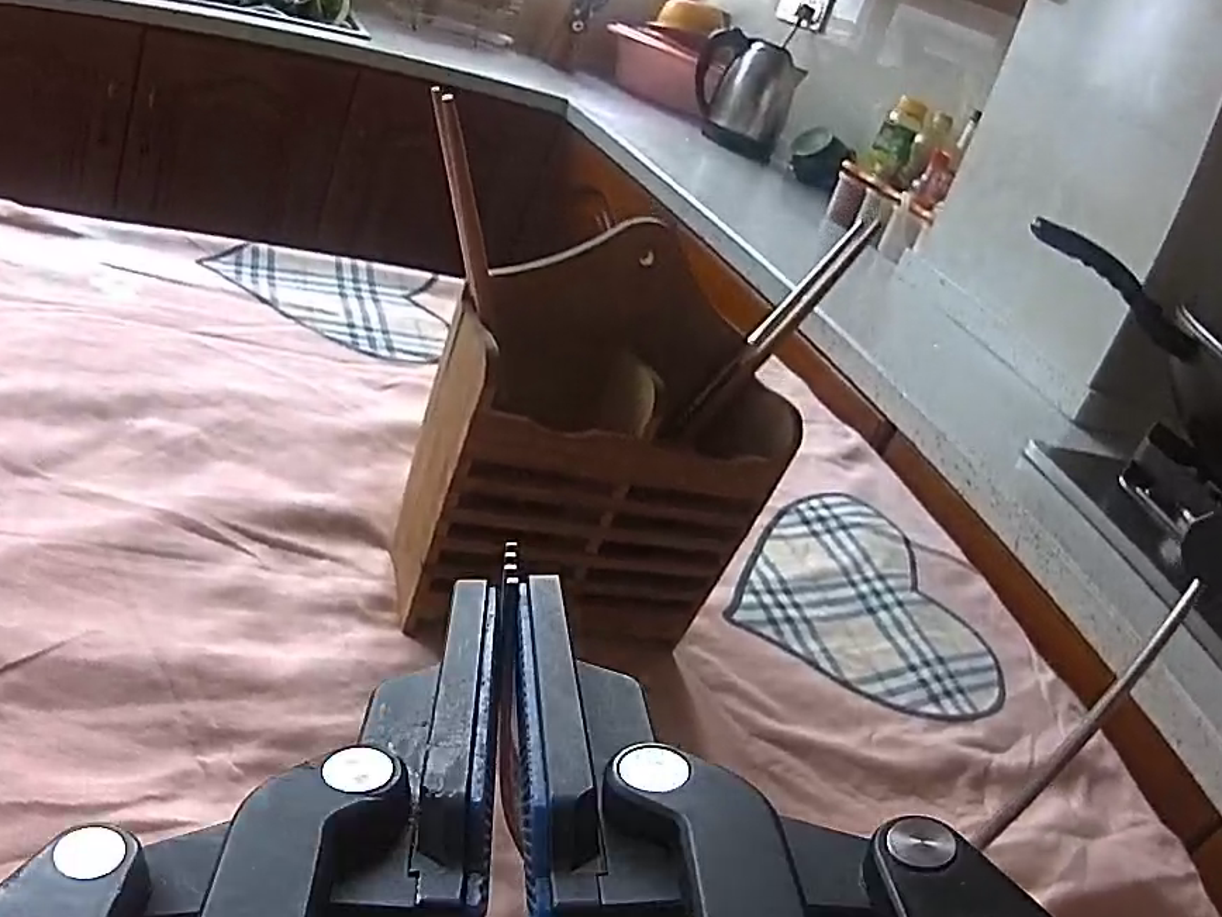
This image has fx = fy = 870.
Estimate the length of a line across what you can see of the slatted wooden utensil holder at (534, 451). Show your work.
True size: about 18.3 cm
Edge pixels: (589, 635), (610, 231)
Apparent size = sqrt((610 - 589)^2 + (635 - 231)^2) = 405 px
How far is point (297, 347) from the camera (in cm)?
54.9
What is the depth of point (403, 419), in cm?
51.0
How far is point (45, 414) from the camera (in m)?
0.402
